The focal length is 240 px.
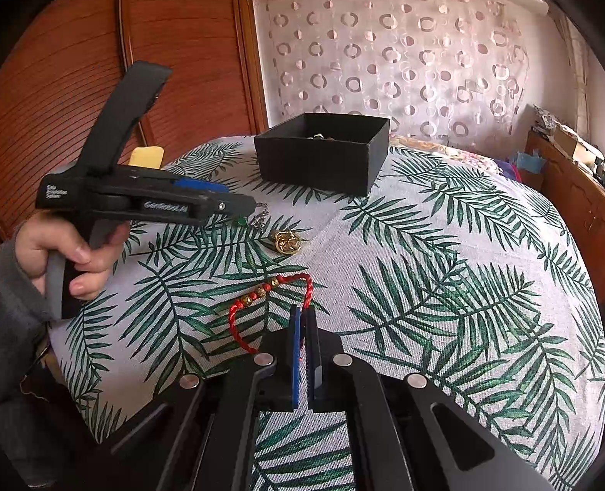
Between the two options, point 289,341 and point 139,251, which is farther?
point 139,251

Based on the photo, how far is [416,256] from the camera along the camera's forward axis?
0.540ft

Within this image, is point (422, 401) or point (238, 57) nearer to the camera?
point (422, 401)

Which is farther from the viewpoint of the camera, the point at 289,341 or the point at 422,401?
the point at 289,341

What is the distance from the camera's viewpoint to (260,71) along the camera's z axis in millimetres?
1828

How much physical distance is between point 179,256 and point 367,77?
207.6 cm

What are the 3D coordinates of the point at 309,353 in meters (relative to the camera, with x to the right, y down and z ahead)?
(0.003, 0.040, 0.081)

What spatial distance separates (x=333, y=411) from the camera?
0.06 m

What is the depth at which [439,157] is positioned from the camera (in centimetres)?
30.1

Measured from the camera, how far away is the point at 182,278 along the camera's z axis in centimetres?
17.1

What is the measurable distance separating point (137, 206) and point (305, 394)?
0.14m

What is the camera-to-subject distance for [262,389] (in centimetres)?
6.7

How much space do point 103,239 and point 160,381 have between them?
10.9 centimetres

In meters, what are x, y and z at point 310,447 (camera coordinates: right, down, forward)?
(0.004, 0.095, 0.082)

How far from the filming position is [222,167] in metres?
0.33

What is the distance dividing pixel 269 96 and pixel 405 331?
97.50 inches

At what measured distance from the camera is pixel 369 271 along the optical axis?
159 millimetres
